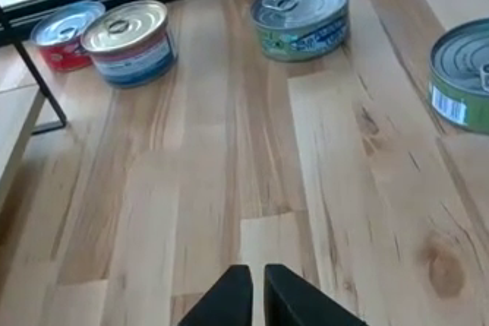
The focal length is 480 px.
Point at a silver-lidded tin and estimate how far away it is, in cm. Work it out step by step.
Location: (300, 9)
Opposite edges: (258, 33), (347, 4)
Apparent size = √((347 - 258)² + (33 - 4)²) = 94 px
True size ≈ 7.6 cm
Distance = focal length · true size / apparent size = 480 · 7.6 / 94 = 38.8 cm
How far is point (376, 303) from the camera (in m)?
0.248
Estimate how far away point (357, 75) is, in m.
0.375
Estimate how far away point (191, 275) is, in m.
0.291
